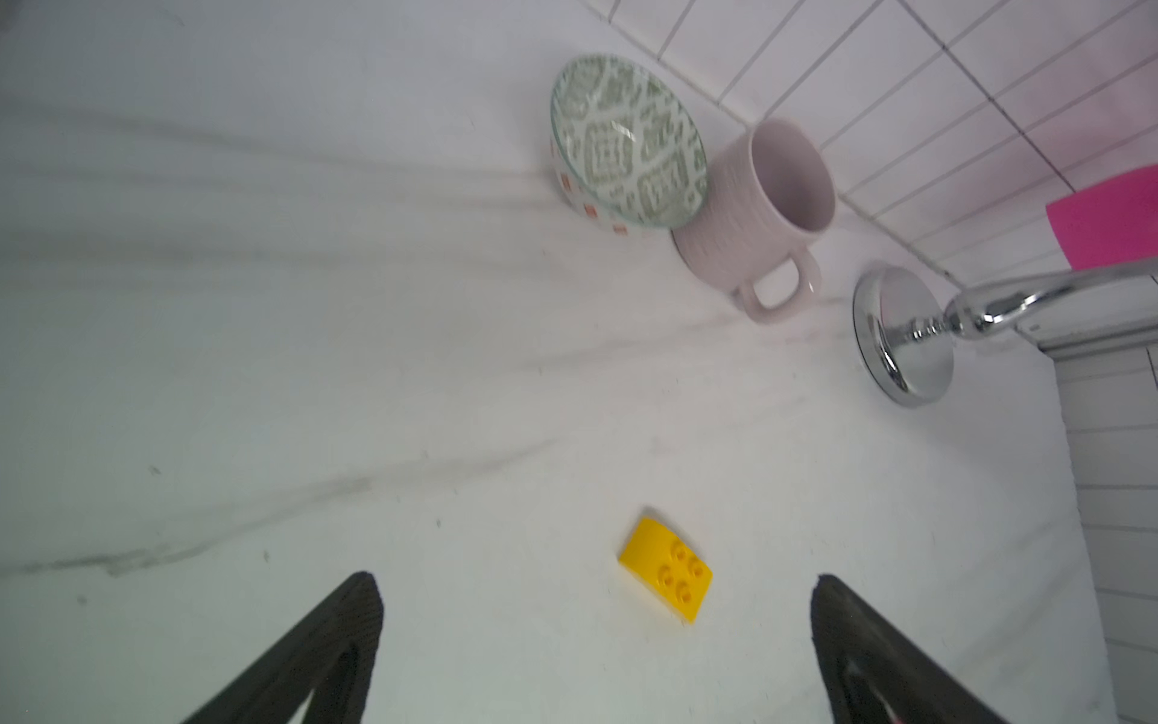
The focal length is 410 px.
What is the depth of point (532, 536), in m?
0.238
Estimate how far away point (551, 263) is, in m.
0.283
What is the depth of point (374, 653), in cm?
9.4
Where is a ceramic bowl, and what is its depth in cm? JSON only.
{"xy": [629, 159], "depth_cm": 30.8}
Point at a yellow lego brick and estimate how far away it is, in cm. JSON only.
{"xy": [657, 556], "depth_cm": 25.4}
